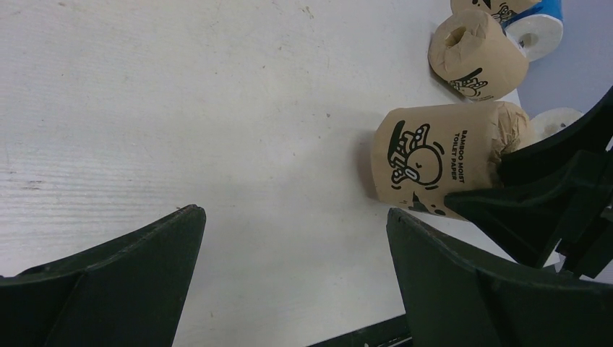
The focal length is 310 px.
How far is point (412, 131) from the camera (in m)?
0.27
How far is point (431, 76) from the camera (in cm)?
49.4
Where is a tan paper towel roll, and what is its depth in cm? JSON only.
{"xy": [478, 61], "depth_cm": 43.6}
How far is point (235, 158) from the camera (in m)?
0.27
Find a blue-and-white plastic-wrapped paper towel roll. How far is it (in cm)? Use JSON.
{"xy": [535, 28], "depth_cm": 61.5}
